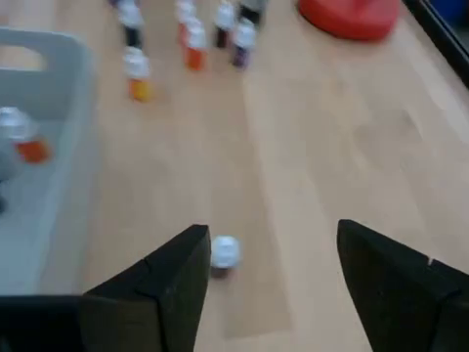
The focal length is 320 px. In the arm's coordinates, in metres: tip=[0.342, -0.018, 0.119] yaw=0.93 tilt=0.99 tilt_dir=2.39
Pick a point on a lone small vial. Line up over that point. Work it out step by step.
Lone small vial: pixel (222, 253)
Spot straight below the gripper: (233, 312)
Error right in the image ≈ -0.012 m
Error up in the image ≈ 0.024 m
Image right, in the arm's axes = (cos(yaw), sin(yaw)) = (cos(0.93), sin(0.93)) = (0.598, 0.802)
Image up, in the arm's axes = (-sin(yaw), cos(yaw)) = (-0.802, 0.598)
Move = error right * image right + error up * image up = -0.012 * (0.598, 0.802) + 0.024 * (-0.802, 0.598) = (-0.026, 0.005) m
New position = tip + move = (0.342, -0.018) + (-0.026, 0.005) = (0.316, -0.013) m
Distance to move = sqrt((-0.026)^2 + 0.005^2) = 0.026 m
Already lined up (within 0.02 m)? 0.026 >= 0.02, so no
